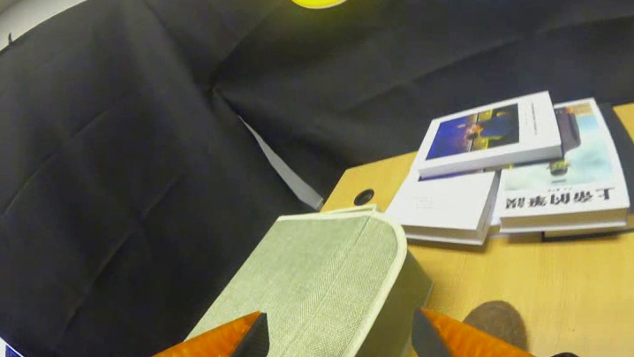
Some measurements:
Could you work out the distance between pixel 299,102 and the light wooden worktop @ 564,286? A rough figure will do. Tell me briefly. Measured in 3D, the distance from pixel 299,102 to the light wooden worktop @ 564,286 is 81 cm.
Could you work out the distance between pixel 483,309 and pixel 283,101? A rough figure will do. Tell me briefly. Measured in 3D, the distance from pixel 483,309 to pixel 283,101 is 81 cm.
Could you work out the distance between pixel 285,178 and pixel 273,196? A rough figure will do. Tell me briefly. Measured in 3D, the distance from pixel 285,178 to pixel 273,196 is 10 cm.
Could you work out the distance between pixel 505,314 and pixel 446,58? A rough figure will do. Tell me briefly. Measured in 3D, the distance from pixel 505,314 to pixel 446,58 is 57 cm.
